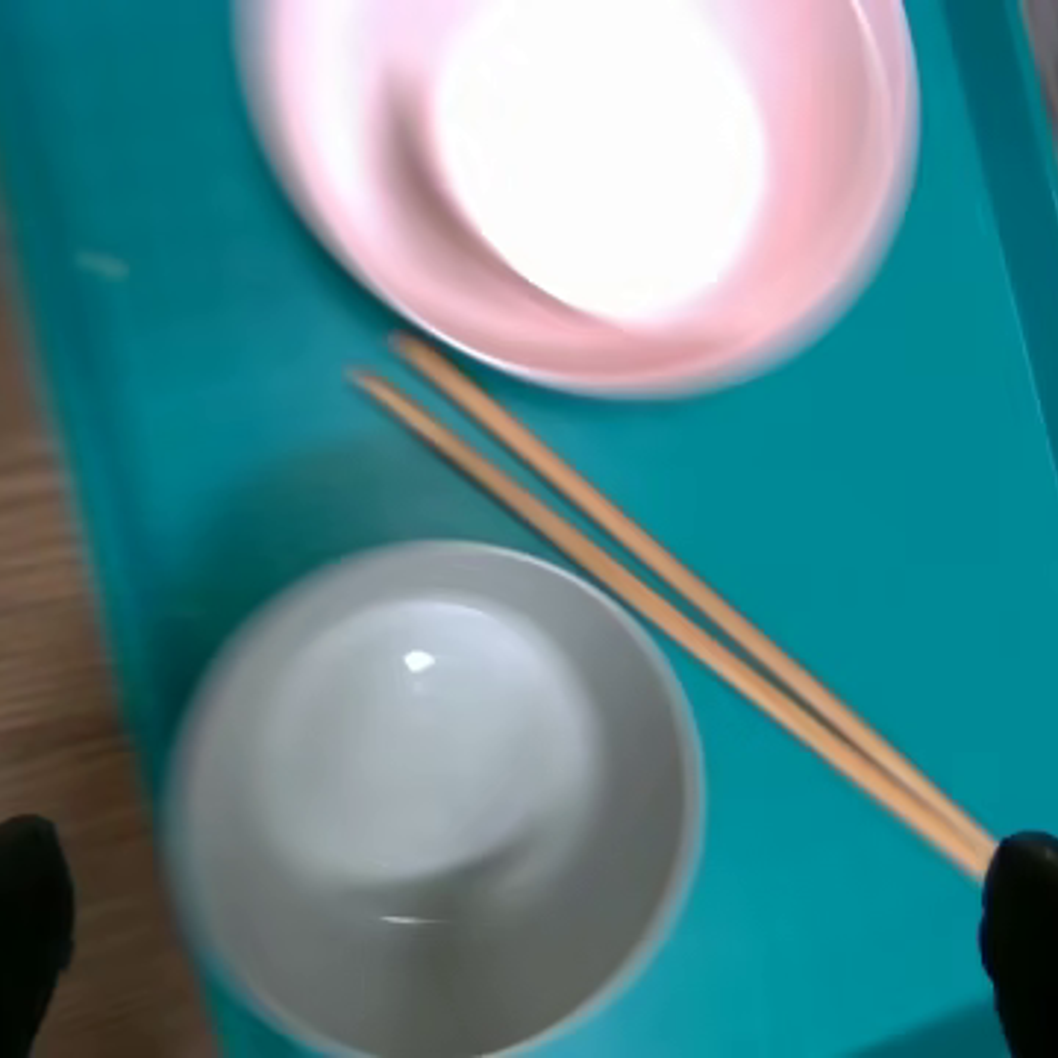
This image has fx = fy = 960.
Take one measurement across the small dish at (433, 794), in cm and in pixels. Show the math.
Actual size ~ 12.5 cm
Edge pixels: (166, 799), (700, 799)
Size in the image = 700 - 166 = 534 px
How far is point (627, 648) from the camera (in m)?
0.237
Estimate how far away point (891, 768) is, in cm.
28.8
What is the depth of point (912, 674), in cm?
29.7
